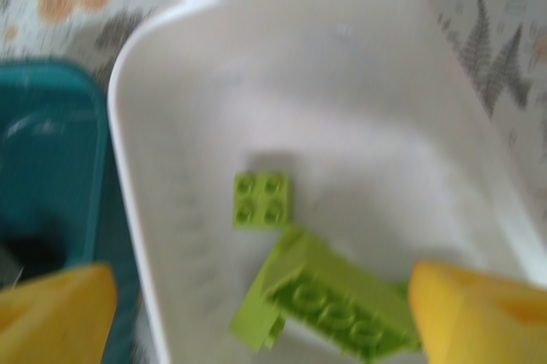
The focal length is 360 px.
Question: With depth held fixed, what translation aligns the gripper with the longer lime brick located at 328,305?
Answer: right: 29 millimeters, down: 54 millimeters

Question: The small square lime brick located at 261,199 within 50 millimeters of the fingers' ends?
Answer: nope

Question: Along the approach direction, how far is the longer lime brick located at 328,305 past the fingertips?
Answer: approximately 38 millimeters

